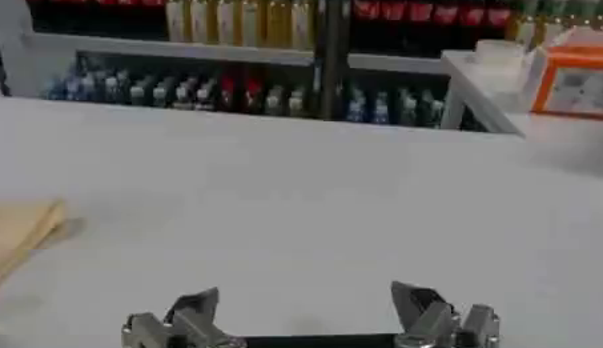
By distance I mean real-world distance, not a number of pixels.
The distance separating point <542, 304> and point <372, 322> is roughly 4.9in.
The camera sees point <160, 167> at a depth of 17.8in.
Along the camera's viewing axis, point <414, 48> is 50.5in out.
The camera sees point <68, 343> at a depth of 9.7in.
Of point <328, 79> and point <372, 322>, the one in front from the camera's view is point <372, 322>.
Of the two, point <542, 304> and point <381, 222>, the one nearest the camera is point <542, 304>.
